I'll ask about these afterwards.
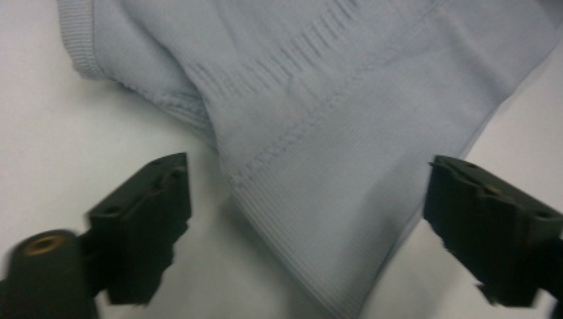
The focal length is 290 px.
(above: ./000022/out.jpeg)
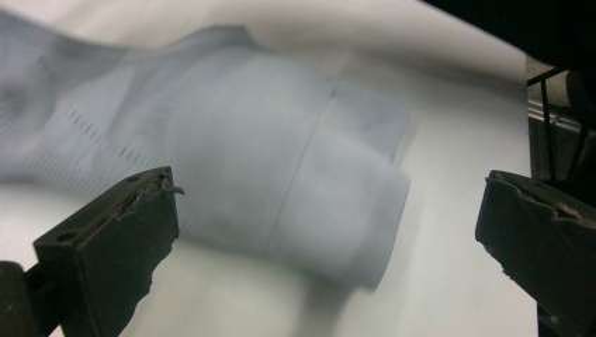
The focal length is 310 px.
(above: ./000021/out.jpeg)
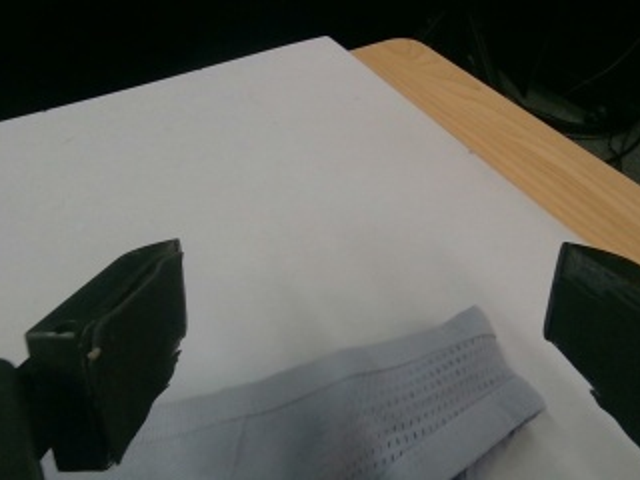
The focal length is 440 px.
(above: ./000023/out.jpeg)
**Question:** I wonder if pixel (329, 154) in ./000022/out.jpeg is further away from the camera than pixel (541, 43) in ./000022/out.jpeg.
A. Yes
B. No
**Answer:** B

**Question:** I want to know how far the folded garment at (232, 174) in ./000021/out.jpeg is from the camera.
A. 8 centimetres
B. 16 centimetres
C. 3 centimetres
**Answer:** B

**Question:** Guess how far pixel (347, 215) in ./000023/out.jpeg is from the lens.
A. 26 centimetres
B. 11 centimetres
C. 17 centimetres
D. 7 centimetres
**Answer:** A

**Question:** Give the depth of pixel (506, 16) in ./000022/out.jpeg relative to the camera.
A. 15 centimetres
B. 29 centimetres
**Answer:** A

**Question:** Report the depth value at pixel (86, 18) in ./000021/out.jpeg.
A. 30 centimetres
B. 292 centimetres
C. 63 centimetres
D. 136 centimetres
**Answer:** A

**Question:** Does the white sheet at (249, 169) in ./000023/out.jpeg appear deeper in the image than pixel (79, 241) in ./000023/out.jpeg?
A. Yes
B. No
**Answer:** A

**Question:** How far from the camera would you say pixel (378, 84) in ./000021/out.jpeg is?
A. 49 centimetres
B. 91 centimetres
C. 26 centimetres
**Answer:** C

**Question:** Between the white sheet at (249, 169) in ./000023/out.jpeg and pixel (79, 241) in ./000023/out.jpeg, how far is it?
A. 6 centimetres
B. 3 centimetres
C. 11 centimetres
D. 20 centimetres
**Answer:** C

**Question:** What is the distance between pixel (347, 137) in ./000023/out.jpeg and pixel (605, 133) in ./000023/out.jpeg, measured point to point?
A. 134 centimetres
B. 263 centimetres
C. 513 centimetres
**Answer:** A

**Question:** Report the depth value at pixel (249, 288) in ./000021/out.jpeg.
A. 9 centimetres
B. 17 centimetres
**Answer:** B

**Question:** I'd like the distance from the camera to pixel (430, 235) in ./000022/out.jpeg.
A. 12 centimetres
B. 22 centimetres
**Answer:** A

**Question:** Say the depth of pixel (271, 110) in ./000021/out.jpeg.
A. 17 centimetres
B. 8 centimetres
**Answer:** A

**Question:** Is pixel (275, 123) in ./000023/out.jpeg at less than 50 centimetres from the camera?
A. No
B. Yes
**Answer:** B

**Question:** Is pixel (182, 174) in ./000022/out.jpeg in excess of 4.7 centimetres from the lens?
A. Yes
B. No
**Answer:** A

